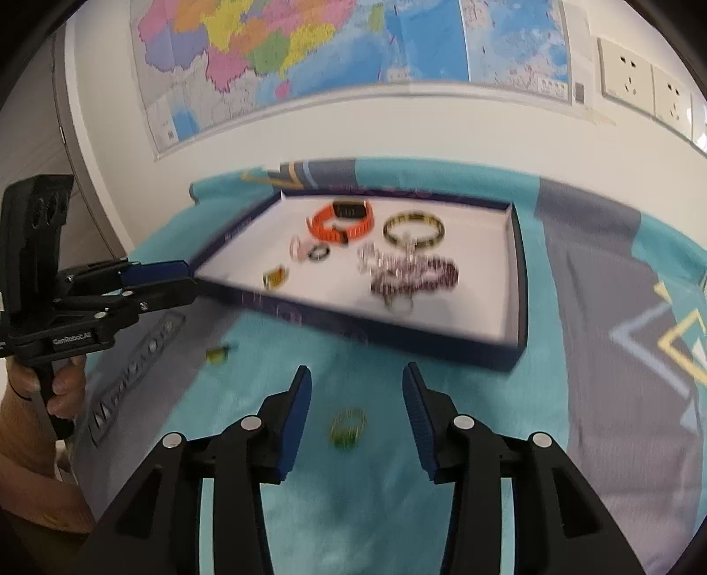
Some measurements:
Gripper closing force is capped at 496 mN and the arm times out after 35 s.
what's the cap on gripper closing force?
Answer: 496 mN
Between the white-lined tray located at [464, 309] and pixel [573, 343], how far is it (cm)? Just the number.
Answer: 8.9
Of the white-lined tray located at [464, 309] and pixel [286, 417], which has the smaller depth?
Answer: pixel [286, 417]
How far from pixel [153, 203] is pixel [332, 162] (cm)? Just the number.
Answer: 75.0
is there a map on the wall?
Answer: Yes, a colourful map is up on the wall.
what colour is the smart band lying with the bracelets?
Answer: It's orange with a black face.
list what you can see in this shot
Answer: A shallow box holding bands, bracelets and rings, a couple of small trinkets on a patterned cloth, a wall map, wall sockets, and a hand holding a black gripper device.
